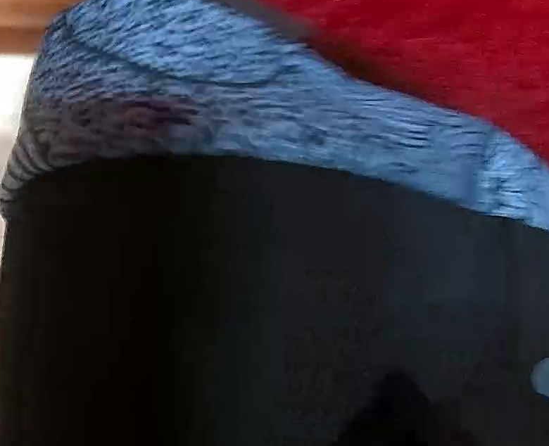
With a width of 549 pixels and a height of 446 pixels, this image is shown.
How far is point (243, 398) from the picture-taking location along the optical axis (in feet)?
0.29

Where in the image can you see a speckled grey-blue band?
(226, 108)

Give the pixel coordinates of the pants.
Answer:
[282,312]

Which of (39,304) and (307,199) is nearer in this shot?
(39,304)

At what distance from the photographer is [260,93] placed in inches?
4.14

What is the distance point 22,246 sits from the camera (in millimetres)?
81

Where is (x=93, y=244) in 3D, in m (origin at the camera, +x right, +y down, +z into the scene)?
(-0.036, 0.004, 0.082)

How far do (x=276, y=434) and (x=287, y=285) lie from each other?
3.5cm

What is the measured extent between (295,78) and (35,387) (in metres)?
0.10

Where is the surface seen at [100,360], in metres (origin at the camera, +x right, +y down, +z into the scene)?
(-0.034, 0.027, 0.077)

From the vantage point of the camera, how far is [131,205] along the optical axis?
3.43 inches

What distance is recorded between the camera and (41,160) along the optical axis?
8.5 centimetres

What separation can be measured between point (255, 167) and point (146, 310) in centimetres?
4.3

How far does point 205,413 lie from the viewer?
0.08 meters

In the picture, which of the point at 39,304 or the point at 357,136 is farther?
the point at 357,136

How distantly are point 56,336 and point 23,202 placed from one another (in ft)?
0.10

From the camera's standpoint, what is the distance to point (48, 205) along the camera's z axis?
0.08 metres

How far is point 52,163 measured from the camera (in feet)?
0.28
